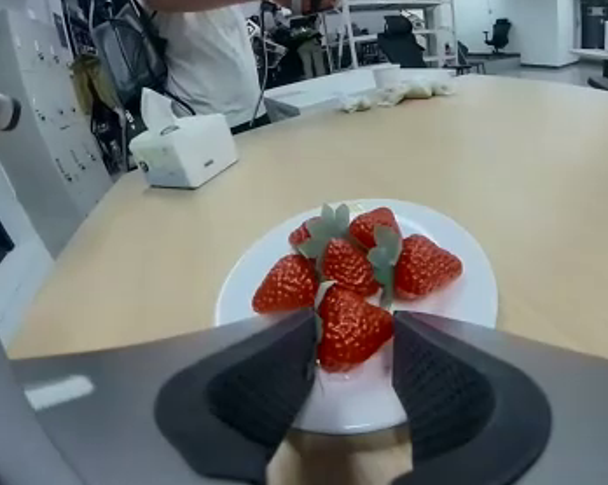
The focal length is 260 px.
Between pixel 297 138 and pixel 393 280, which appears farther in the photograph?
pixel 297 138

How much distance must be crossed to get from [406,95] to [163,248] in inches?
19.75

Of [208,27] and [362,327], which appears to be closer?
[362,327]

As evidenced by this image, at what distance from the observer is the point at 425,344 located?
0.257ft

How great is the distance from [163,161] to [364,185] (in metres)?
0.268

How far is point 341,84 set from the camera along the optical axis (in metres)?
0.815

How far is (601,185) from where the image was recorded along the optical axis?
0.129m

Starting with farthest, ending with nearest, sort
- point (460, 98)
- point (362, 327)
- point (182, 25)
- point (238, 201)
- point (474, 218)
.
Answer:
point (182, 25) > point (460, 98) > point (238, 201) > point (474, 218) > point (362, 327)

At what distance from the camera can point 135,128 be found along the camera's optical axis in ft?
1.885

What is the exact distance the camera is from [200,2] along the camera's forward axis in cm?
37.8

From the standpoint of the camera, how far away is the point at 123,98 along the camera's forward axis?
1.799ft

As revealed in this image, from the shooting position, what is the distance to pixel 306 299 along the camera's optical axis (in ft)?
0.414

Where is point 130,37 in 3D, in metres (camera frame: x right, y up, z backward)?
(-0.434, 0.440, -0.462)

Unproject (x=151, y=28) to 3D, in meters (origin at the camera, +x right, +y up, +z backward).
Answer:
(-0.384, 0.461, -0.461)

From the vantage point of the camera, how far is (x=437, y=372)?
7.1cm

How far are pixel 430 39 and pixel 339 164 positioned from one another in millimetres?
4400

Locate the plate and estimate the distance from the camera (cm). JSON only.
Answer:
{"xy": [474, 299], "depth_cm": 10.8}

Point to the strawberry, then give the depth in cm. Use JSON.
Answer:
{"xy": [352, 332], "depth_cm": 10.6}

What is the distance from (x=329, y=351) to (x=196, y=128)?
32.1 centimetres
